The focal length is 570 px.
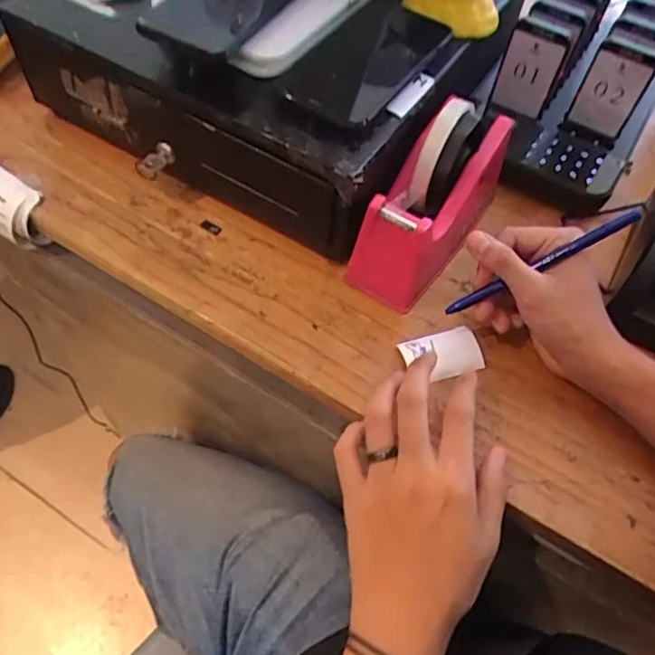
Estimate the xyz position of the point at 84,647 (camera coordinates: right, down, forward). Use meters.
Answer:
(-0.446, 0.587, 1.047)

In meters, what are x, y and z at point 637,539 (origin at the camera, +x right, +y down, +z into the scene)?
(0.194, 0.133, 0.358)

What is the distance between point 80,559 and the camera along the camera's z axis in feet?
3.769

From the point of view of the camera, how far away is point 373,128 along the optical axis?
0.393 meters

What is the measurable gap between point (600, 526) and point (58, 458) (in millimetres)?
1155

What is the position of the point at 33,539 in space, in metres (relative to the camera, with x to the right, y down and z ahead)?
(-0.610, 0.440, 1.182)

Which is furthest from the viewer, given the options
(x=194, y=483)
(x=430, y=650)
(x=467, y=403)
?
(x=194, y=483)

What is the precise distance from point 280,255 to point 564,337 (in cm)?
21.9

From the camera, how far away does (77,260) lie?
0.490 meters

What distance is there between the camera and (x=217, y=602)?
1.559 feet

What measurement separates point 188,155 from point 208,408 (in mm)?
242

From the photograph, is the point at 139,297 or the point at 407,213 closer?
the point at 407,213

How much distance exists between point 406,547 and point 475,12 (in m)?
0.402

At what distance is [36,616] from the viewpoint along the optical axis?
1.076 meters

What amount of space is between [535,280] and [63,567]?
44.73 inches

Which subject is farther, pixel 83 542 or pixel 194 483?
pixel 83 542

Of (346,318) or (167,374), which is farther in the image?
(167,374)

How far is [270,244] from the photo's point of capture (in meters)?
0.460

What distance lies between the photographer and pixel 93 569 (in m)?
1.139

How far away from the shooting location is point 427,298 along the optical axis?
44.0 cm

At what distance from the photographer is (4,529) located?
1.182m

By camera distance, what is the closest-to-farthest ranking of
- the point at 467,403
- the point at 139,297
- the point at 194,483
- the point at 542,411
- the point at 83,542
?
the point at 467,403, the point at 542,411, the point at 139,297, the point at 194,483, the point at 83,542

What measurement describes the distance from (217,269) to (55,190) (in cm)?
17.1
